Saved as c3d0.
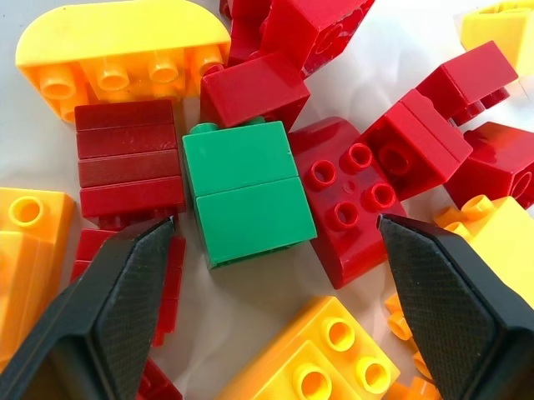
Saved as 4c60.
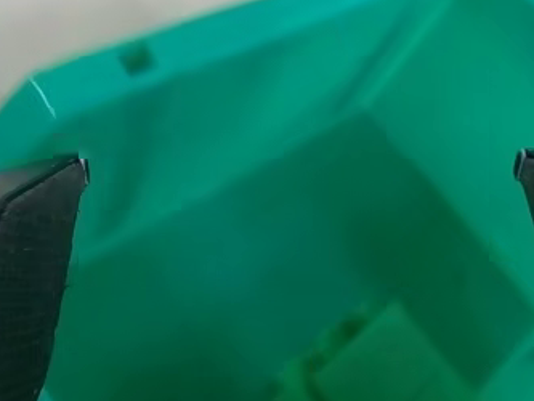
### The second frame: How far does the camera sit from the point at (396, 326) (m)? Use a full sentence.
From the lens, the point at (396, 326) is about 0.178 meters away.

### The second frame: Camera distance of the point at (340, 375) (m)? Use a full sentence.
The camera sees the point at (340, 375) at a depth of 0.169 meters.

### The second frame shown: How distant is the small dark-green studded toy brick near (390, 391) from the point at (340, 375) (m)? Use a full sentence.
A string stretched from the point at (340, 375) to the small dark-green studded toy brick near (390, 391) would measure 0.014 meters.

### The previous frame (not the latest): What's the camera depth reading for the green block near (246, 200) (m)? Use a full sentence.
The green block near (246, 200) has a depth from the camera of 0.091 meters.

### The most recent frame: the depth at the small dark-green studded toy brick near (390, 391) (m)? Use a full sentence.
The distance between the lens and the small dark-green studded toy brick near (390, 391) is 0.171 meters.

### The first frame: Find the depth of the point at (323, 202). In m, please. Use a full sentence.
The estimated depth of the point at (323, 202) from the camera is 0.107 meters.

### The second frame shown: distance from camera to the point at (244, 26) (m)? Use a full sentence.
The photo places the point at (244, 26) at a depth of 0.126 meters.

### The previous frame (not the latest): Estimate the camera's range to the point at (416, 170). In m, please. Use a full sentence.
Relative to the camera, the point at (416, 170) sits at a depth of 0.110 meters.

